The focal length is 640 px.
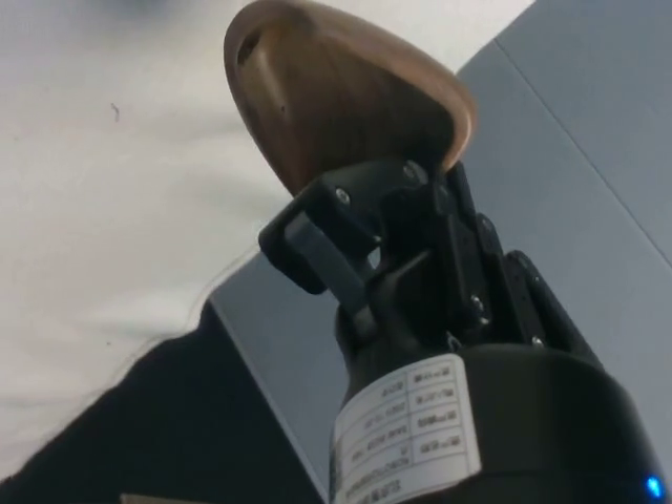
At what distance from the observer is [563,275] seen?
3.512ft

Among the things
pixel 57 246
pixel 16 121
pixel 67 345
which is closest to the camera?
pixel 16 121

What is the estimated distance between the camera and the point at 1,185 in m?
0.318

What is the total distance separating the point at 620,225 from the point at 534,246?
0.137 meters

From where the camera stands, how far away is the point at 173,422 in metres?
1.280

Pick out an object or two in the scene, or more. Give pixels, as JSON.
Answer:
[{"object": "cup", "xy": [336, 100]}]

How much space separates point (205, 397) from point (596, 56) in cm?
99.2

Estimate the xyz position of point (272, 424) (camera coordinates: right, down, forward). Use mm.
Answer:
(-150, 369, 1465)

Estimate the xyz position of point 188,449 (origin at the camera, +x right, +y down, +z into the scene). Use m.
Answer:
(-0.302, 0.378, 1.300)

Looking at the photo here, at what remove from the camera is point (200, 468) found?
1315 millimetres

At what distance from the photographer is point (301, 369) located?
1408 millimetres

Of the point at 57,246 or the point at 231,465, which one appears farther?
the point at 231,465

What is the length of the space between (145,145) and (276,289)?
106.1cm

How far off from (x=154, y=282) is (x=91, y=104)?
10.46 inches

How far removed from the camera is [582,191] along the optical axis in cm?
103.4

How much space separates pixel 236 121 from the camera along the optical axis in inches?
15.40

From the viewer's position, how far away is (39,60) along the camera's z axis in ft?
0.858

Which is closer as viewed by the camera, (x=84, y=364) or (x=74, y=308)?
(x=74, y=308)
